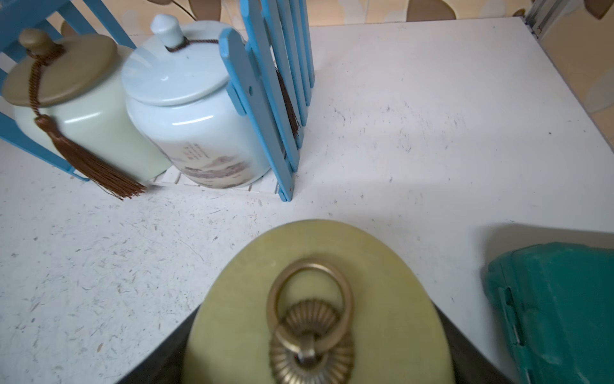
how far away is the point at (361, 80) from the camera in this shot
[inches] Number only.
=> 14
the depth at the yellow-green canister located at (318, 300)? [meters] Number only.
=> 0.07
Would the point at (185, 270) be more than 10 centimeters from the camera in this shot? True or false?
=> true
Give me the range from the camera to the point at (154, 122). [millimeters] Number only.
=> 156
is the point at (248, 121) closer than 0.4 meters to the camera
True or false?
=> true
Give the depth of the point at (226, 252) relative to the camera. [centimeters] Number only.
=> 23
